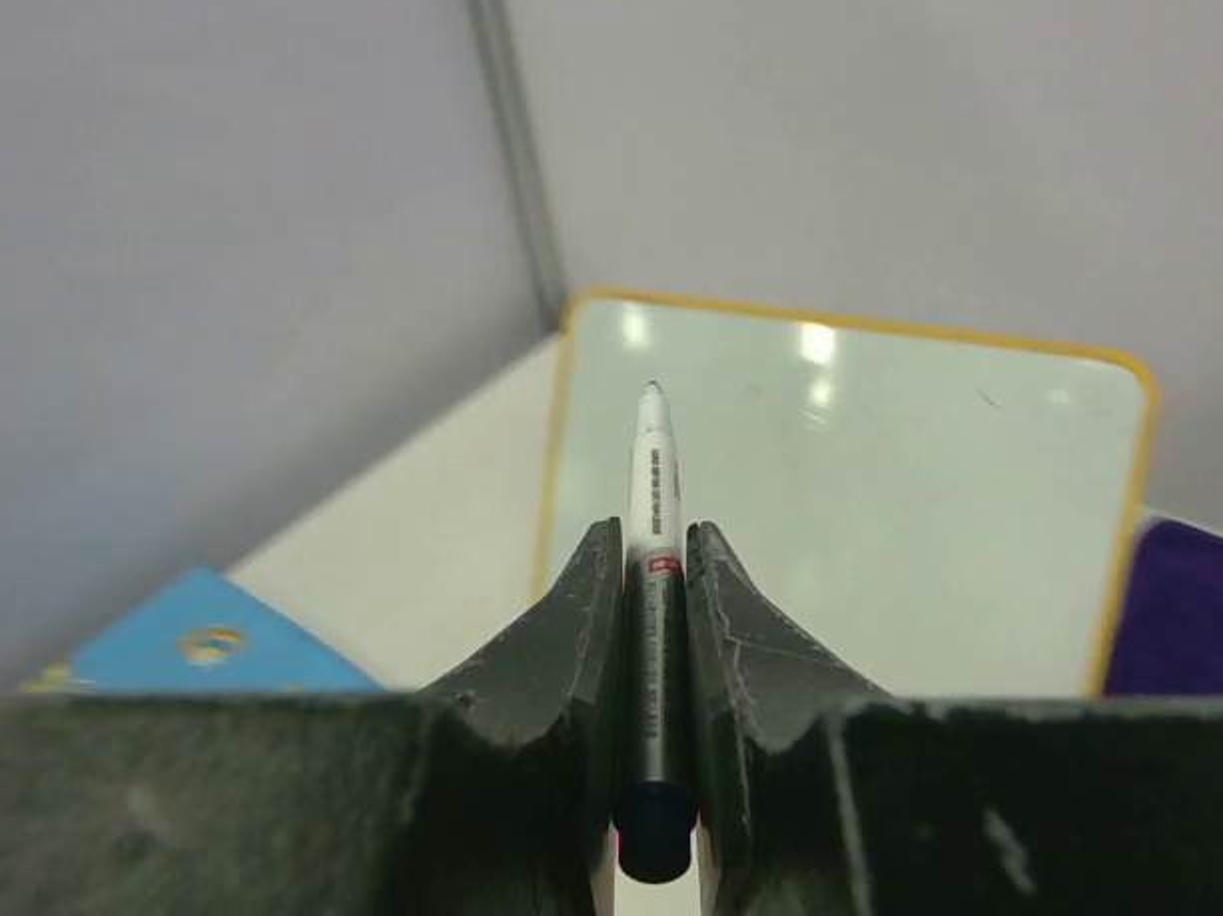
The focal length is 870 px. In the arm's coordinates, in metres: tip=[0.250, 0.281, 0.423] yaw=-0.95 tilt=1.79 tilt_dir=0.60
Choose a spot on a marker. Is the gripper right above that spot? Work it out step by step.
Marker: pixel (655, 765)
Spot straight below the gripper: (656, 536)
Offset right in the image ≈ 0.001 m
Offset up in the image ≈ -0.051 m
Image right, in the arm's axes = (cos(yaw), sin(yaw)) = (cos(-0.95), sin(-0.95)) = (0.582, -0.813)
Image up, in the arm's axes = (-sin(yaw), cos(yaw)) = (0.813, 0.582)
Move = offset right · image right + offset up · image up = 0.001 · (0.582, -0.813) + (-0.051) · (0.813, 0.582) = (-0.041, -0.030) m
Target = tip + move = (0.250, 0.281) + (-0.041, -0.030) = (0.209, 0.251) m
Length of the move = √((-0.041)² + (-0.030)²) = 0.051 m
Lined up (within 0.02 m)? 0.051 ≥ 0.02, so no
